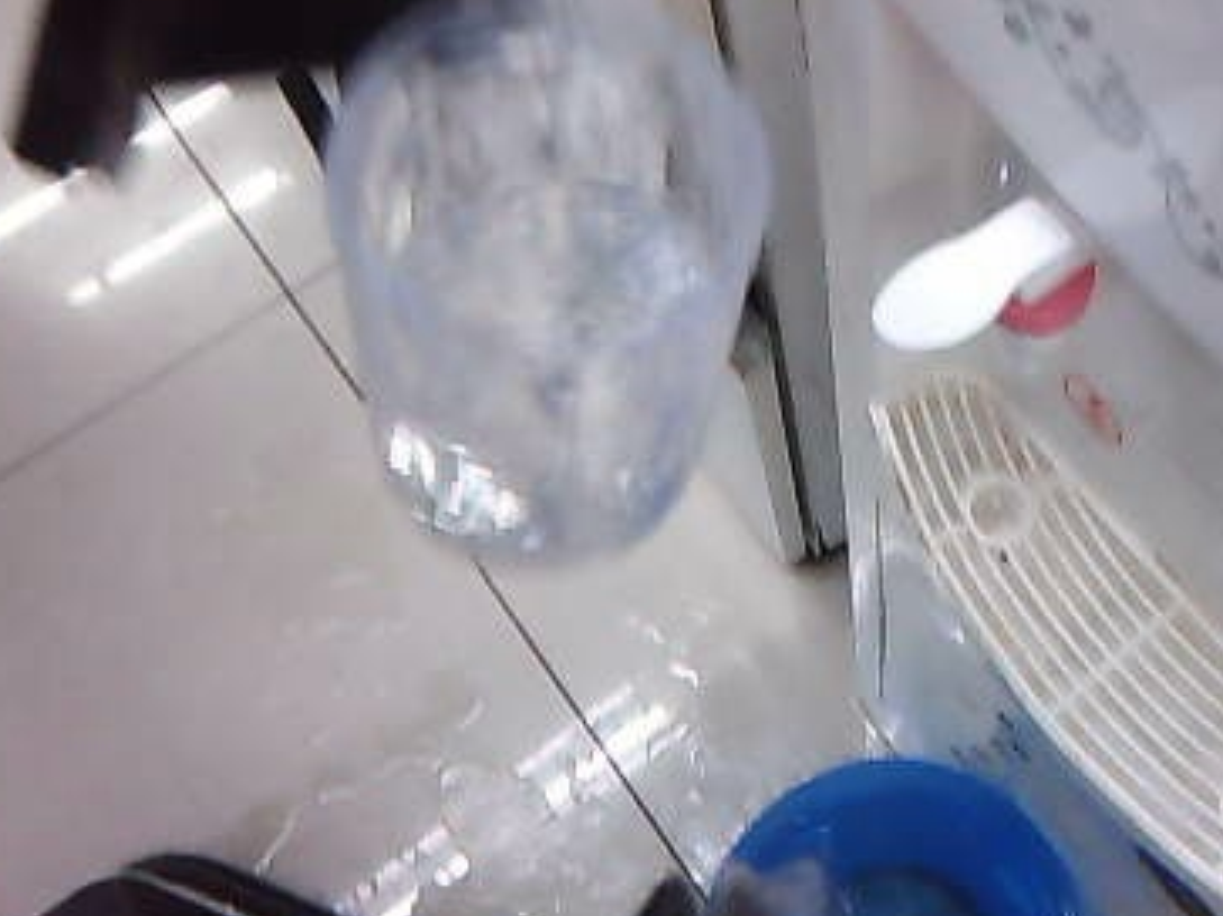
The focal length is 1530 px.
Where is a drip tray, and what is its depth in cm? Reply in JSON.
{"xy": [1089, 624], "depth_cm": 49.6}
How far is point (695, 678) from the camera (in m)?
1.075
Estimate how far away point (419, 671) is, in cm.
108.4
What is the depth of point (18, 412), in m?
1.186
